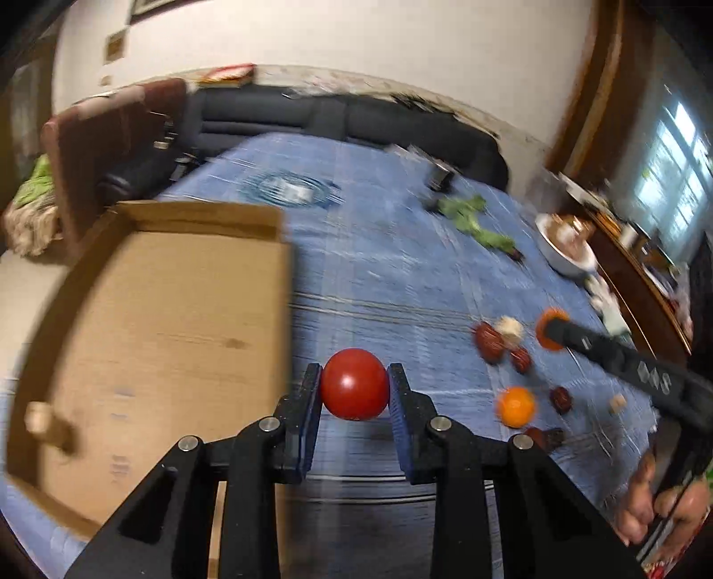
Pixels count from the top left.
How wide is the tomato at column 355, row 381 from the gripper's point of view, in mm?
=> 27 mm
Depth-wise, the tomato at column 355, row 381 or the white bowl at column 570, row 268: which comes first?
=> the tomato
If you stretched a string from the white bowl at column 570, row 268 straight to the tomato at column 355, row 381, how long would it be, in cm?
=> 49.0 cm
